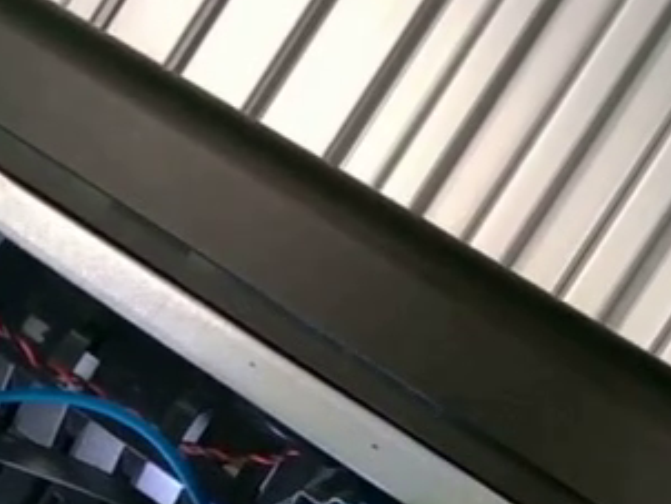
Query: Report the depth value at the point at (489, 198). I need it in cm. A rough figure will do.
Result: 34
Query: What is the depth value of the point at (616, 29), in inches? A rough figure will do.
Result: 14
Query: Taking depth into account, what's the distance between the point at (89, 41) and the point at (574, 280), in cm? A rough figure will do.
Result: 21
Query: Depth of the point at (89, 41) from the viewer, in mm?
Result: 191
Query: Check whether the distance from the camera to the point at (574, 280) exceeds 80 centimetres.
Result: no
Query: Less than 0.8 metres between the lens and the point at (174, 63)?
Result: yes
